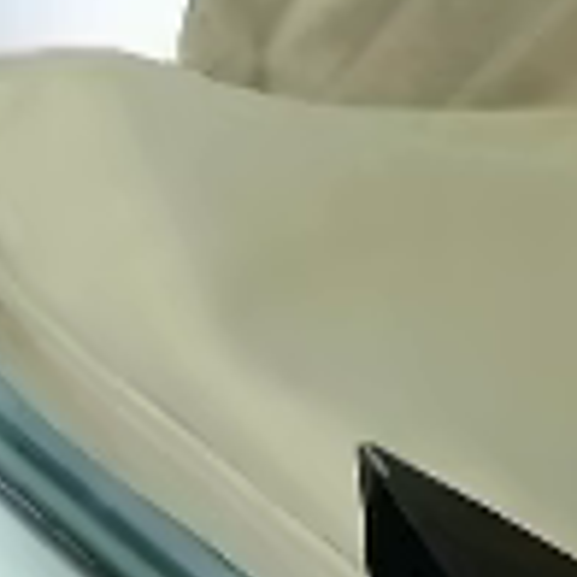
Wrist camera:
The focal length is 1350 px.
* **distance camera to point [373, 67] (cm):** 52.8
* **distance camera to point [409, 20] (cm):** 52.6
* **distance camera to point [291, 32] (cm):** 54.0
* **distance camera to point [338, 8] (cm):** 53.4
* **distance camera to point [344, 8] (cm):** 53.3
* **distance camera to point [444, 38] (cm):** 52.0
